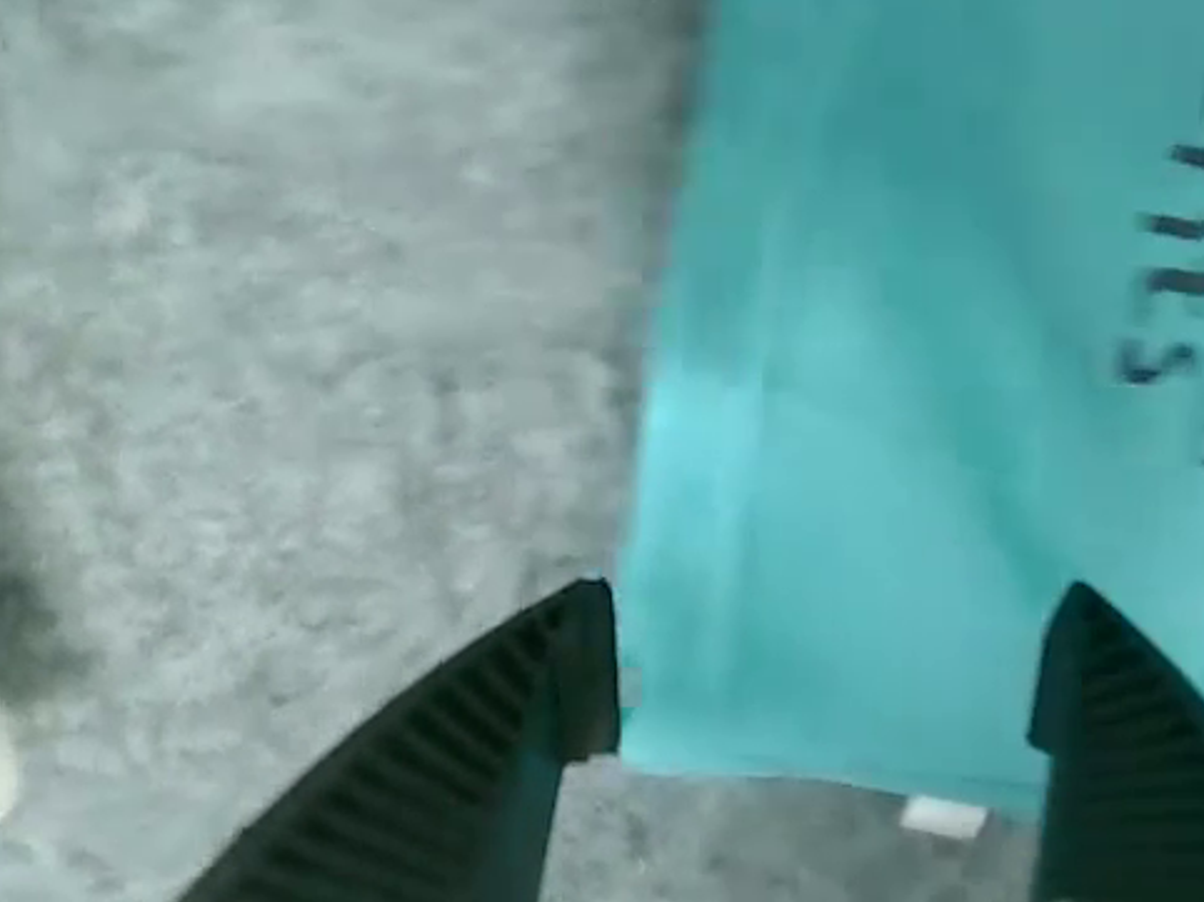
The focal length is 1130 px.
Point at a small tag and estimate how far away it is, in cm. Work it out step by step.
Pixel: (945, 820)
Edge pixels: (904, 809), (982, 827)
Size in pixels = sqrt((982 - 904)^2 + (827 - 809)^2) = 80 px
True size: about 1.5 cm
Depth = focal length * true size / size in pixels = 1130 * 1.5 / 80 = 21.2 cm
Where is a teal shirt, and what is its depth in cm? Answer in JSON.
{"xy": [1007, 278], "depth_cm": 15.6}
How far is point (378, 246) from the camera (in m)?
0.156
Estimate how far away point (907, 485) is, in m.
0.169
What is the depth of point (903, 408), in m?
0.164
